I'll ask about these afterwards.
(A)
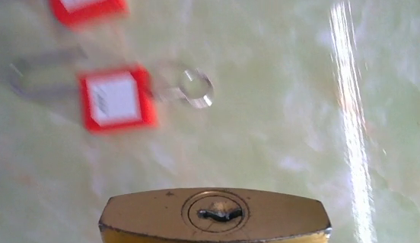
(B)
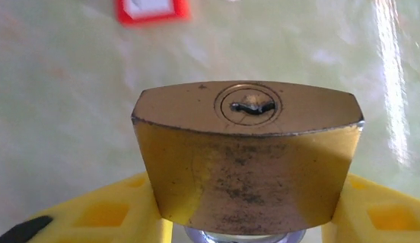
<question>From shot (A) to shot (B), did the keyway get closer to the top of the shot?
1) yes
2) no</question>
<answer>1</answer>
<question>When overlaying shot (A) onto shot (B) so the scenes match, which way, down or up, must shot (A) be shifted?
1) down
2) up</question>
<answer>2</answer>
